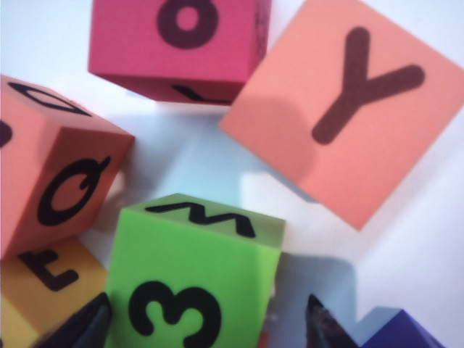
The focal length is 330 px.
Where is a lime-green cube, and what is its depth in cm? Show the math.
Position in the image: (193, 260)
Edge pixels: (111, 265), (270, 294)
Apparent size = √((270 - 111)² + (294 - 265)²) = 162 px
Physical size ≈ 4.9 cm
Distance from the camera = focal length × physical size / apparent size = 330 × 4.9 / 162 = 10.0 cm
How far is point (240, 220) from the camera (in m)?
0.12
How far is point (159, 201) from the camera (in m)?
0.12
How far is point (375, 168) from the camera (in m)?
0.09
